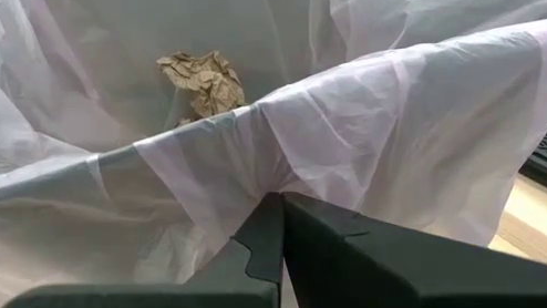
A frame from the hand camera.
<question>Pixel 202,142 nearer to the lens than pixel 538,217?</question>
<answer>yes</answer>
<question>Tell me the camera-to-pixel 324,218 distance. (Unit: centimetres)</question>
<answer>7.7</answer>
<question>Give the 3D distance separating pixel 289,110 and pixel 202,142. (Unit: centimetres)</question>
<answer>2.7</answer>
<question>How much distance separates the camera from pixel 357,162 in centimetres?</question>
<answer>12.0</answer>
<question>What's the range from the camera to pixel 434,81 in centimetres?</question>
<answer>12.0</answer>
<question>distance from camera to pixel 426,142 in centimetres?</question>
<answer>12.9</answer>
